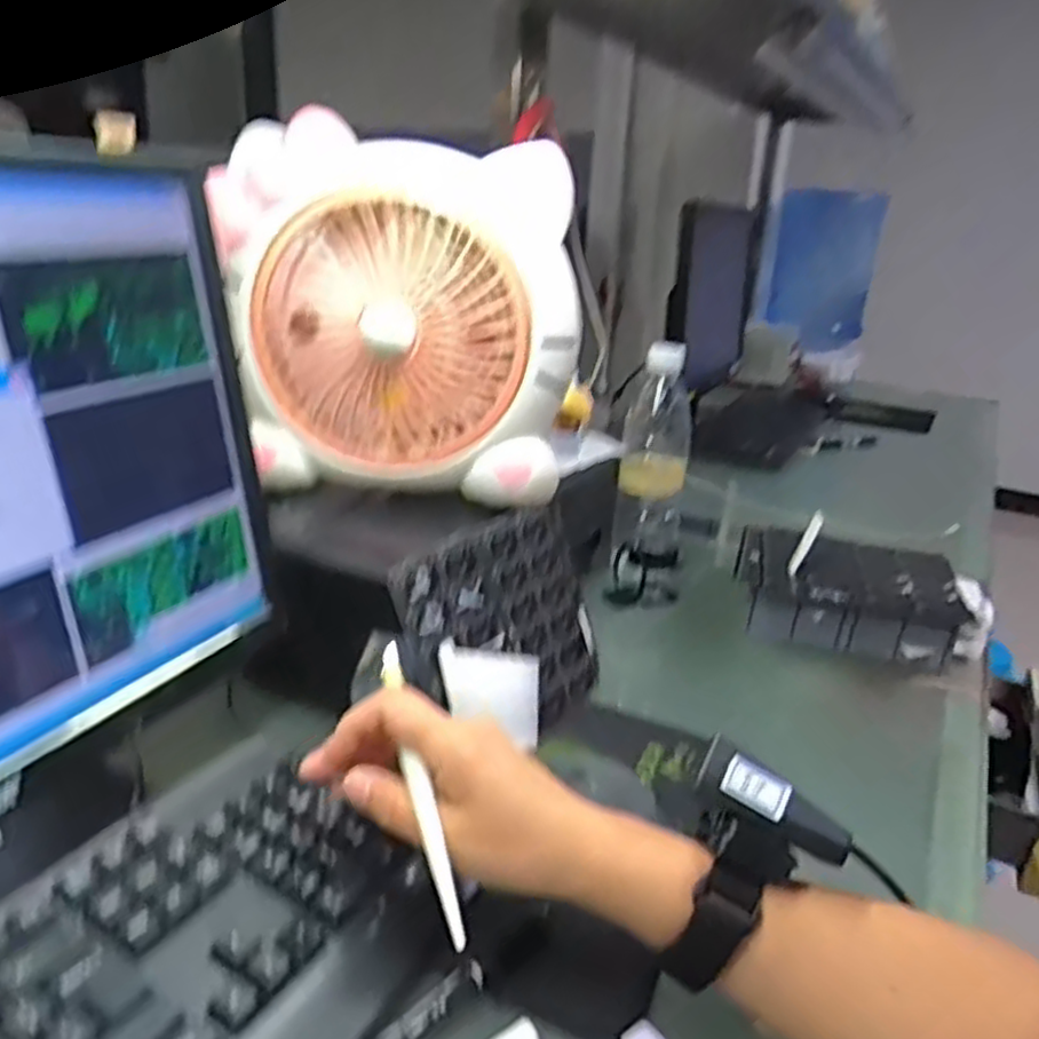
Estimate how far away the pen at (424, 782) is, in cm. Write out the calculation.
Edges: (384, 648), (461, 953)
Physical span across the view ~ 14.4 cm
Apparent span = sqrt((461 - 384)**2 + (953 - 648)**2) = 315 px
Focal length ~ 830 px
Depth = focal length * physical span / apparent span = 830 * 14.4 / 315 = 37.9 cm
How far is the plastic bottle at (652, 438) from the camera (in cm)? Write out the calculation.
Edges: (663, 340), (643, 559)
Physical span across the view ~ 20.8 cm
Apparent span = sqrt((663 - 643)**2 + (559 - 340)**2) = 220 px
Depth = focal length * physical span / apparent span = 830 * 20.8 / 220 = 78.5 cm
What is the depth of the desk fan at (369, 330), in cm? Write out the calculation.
Edges: (312, 104), (312, 484)
Physical span across the view ~ 27.6 cm
Apparent span = 484 - 104 = 380 px
Depth = focal length * physical span / apparent span = 830 * 27.6 / 380 = 60.3 cm
